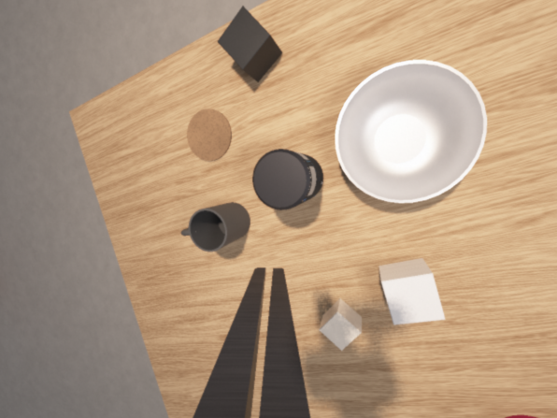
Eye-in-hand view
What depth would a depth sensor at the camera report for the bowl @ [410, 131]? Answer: 13.9 inches
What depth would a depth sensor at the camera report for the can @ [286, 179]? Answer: 12.1 inches
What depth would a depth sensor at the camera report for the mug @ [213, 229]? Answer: 17.8 inches
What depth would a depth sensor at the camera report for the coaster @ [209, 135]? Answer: 17.7 inches
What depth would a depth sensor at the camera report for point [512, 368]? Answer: 14.0 inches
